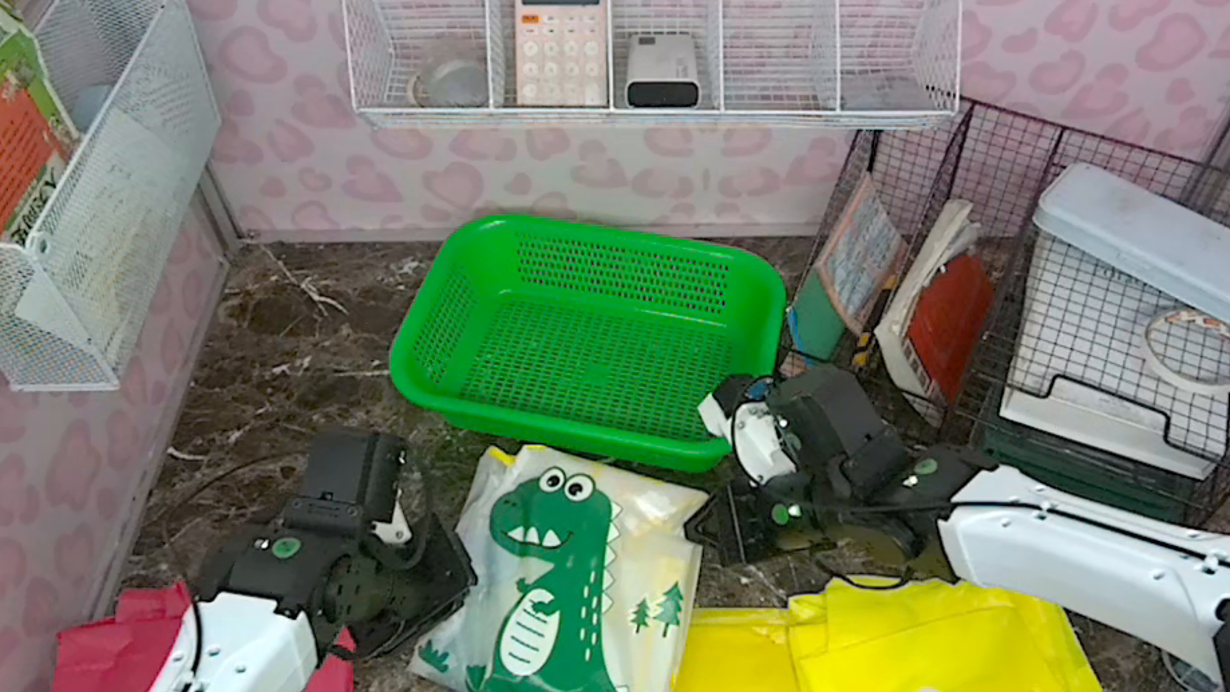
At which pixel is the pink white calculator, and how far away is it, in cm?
(562, 26), 95.4 cm
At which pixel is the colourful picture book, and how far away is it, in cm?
(861, 257), 110.5 cm
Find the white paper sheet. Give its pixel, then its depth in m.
(98, 263), 0.837 m
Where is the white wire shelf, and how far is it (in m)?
(511, 12), 0.950 m
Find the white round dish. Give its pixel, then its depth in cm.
(457, 82), 94.5 cm
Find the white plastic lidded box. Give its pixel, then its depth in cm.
(1131, 304), 88.7 cm
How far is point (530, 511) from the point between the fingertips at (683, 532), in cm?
13.2
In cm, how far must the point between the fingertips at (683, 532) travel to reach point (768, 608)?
13.5
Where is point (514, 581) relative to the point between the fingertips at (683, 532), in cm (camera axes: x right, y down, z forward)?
-13.9, 3.4, -3.0
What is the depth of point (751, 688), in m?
0.864
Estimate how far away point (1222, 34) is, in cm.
107.2
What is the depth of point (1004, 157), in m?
1.039
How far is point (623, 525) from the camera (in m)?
0.840
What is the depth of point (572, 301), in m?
1.153
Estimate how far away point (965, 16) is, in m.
1.055
